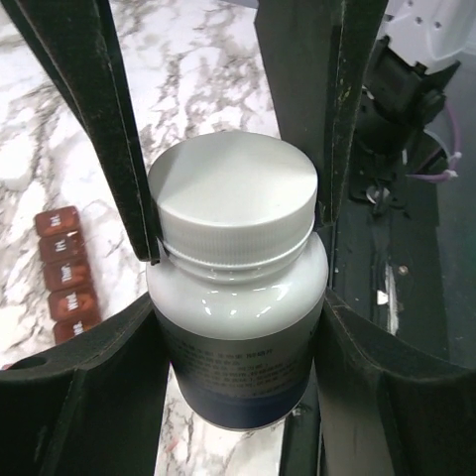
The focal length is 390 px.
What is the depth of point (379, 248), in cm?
44.0
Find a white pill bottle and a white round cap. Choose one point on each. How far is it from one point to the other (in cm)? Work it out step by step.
White pill bottle: pixel (236, 285), depth ≈ 8.7 cm
White round cap: pixel (234, 193), depth ≈ 8.2 cm
Gap across the image ≈ 2.0 cm
Depth gap = 8.7 − 8.2 = 0.5 cm
Total distance = √(gap across the image² + depth gap²) = √(2.0² + 0.5²) = 2.1 cm
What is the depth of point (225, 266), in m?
0.08
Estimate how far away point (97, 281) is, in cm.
37.3
